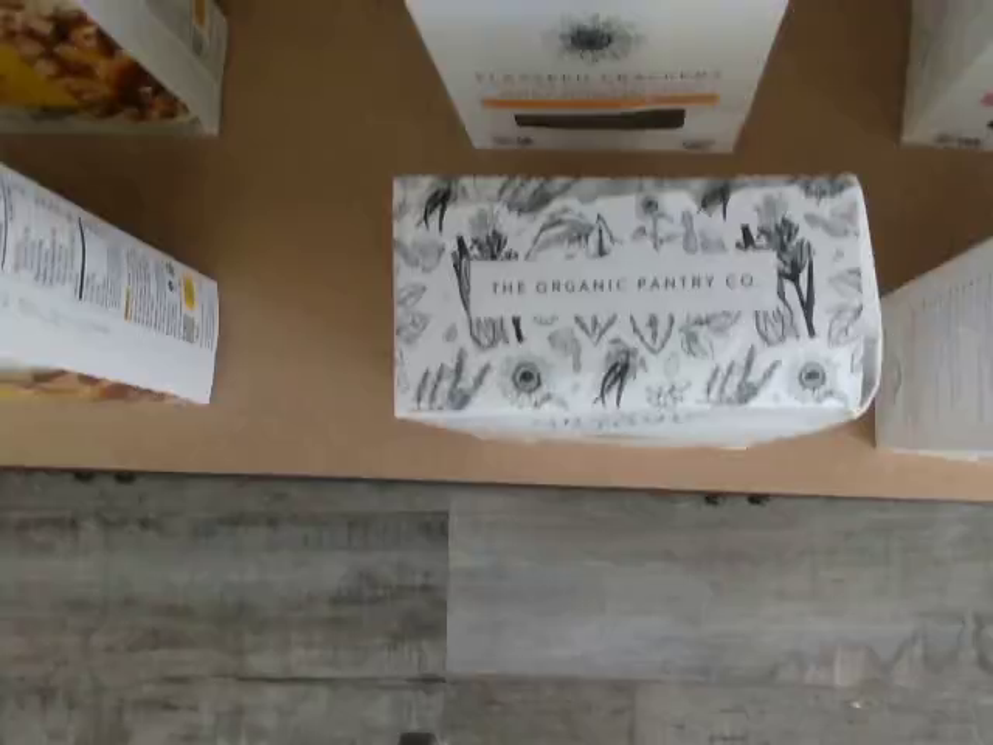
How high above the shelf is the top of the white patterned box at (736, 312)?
19.3 centimeters
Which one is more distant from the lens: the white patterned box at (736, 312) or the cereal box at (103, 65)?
the cereal box
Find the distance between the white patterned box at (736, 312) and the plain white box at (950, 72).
19.5 centimeters
